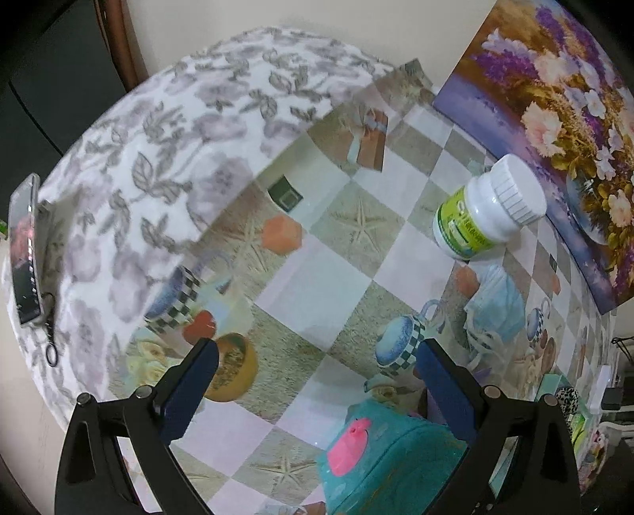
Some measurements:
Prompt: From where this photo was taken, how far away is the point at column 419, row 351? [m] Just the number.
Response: 0.109

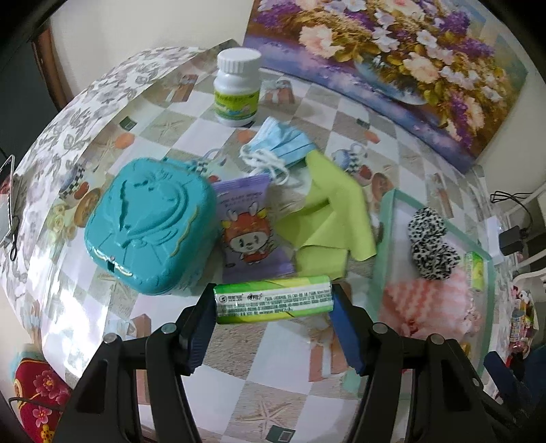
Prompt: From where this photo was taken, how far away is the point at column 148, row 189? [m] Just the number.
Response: 0.111

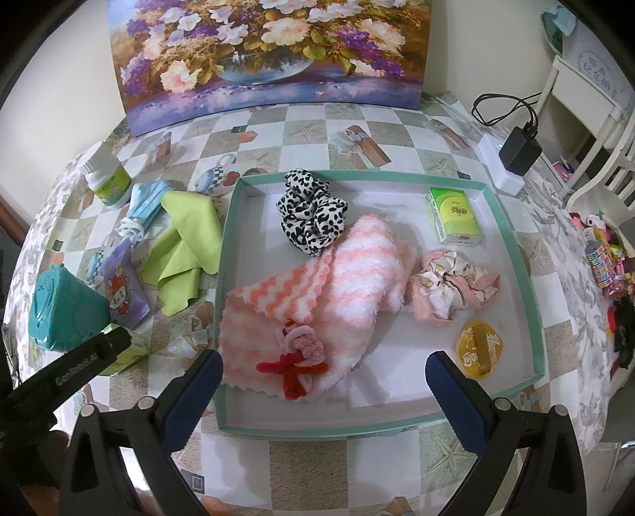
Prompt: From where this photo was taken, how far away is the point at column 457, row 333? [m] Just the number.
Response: 0.197

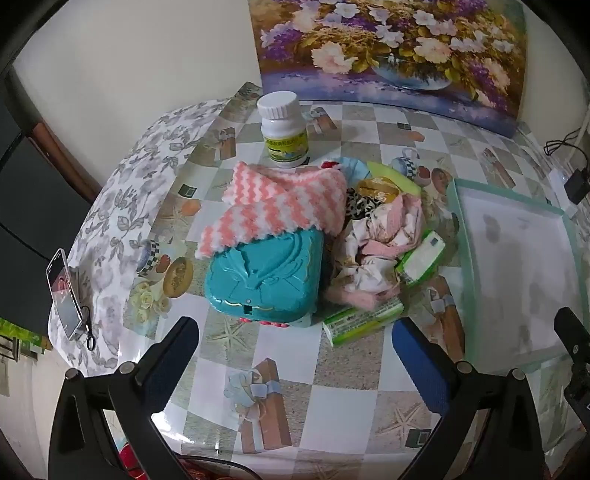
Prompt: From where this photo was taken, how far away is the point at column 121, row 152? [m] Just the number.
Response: 0.742

